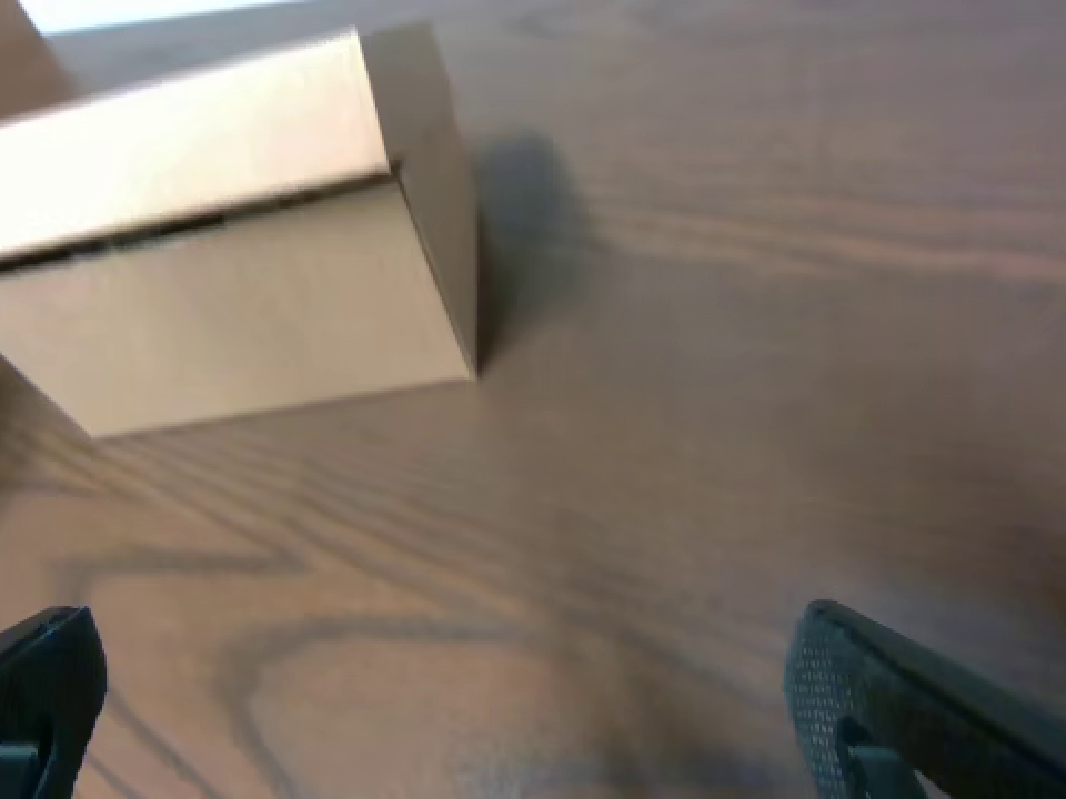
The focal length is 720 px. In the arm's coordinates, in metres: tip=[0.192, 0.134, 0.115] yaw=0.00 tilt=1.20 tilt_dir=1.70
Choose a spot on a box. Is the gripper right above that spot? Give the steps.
Box: at (192, 234)
Where the gripper would land: below the image
Offset right in the image ≈ -0.099 m
Offset up in the image ≈ 0.170 m
Image right, in the arm's axes = (cos(yaw), sin(yaw)) = (cos(0.00), sin(0.00)) = (1.000, 0.000)
Image up, in the arm's axes = (-sin(yaw), cos(yaw)) = (0.000, 1.000)
Move = offset right · image right + offset up · image up = -0.099 · (1.000, 0.000) + 0.170 · (0.000, 1.000) = (-0.099, 0.170) m
Target = tip + move = (0.192, 0.134) + (-0.099, 0.170) = (0.093, 0.304) m
Distance to move = √((-0.099)² + 0.170²) = 0.197 m
Lined up (within 0.02 m)? 0.197 ≥ 0.02, so no
